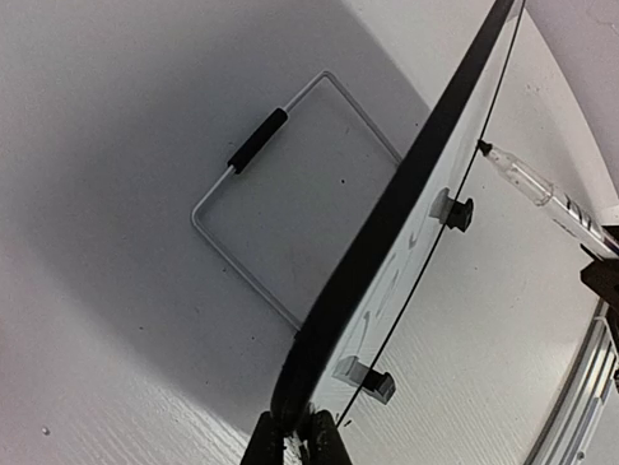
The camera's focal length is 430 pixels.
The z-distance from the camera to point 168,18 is 26cm.
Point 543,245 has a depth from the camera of 44cm.
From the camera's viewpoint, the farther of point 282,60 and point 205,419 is point 282,60.
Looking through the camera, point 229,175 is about 26cm away.
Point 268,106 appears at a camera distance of 29cm.
